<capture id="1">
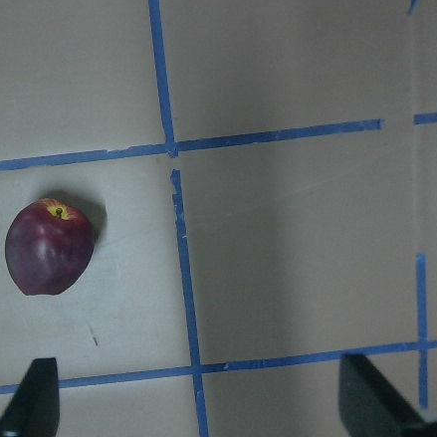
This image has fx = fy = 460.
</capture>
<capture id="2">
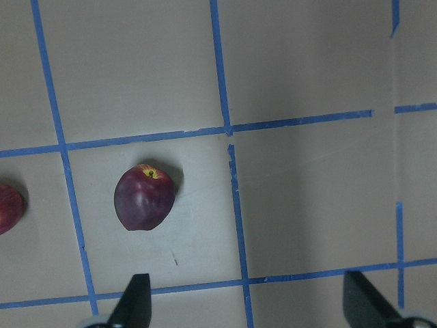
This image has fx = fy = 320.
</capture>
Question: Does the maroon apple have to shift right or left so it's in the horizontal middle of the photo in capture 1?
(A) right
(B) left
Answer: A

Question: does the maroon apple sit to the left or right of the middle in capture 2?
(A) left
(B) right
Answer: A

